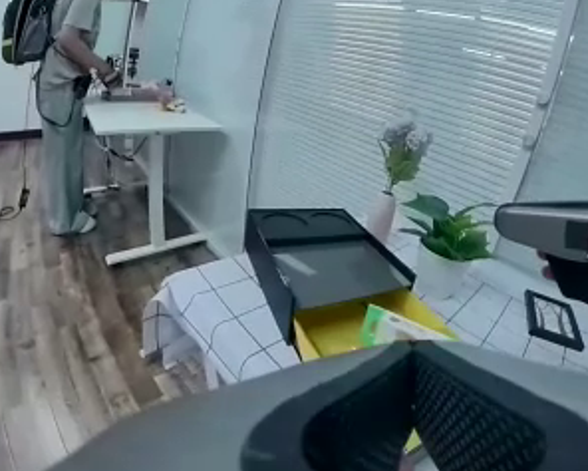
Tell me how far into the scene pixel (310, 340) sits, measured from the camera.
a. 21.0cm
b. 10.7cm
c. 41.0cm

c

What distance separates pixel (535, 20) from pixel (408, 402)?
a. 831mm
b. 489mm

a

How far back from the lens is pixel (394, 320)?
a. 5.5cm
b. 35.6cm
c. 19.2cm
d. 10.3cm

b

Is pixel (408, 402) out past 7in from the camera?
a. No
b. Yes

a

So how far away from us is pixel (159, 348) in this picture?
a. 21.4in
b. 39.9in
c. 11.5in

a

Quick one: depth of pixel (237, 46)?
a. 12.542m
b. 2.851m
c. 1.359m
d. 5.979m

c

